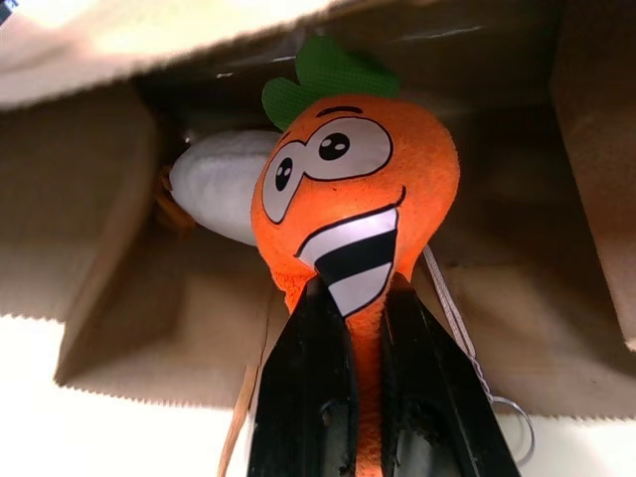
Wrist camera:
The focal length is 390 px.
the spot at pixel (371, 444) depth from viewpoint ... 7.1 cm
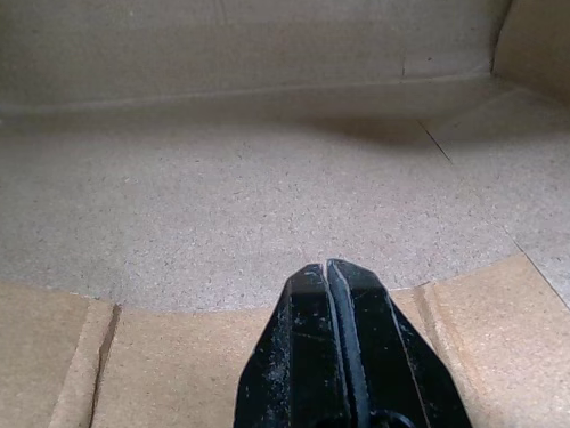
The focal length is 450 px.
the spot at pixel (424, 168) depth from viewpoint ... 20.9 cm
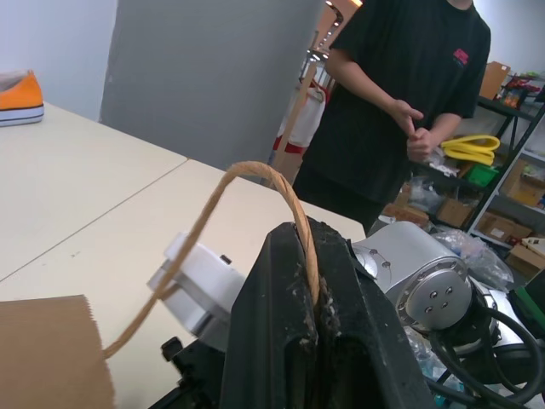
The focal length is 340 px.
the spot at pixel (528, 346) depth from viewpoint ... 20.4 cm
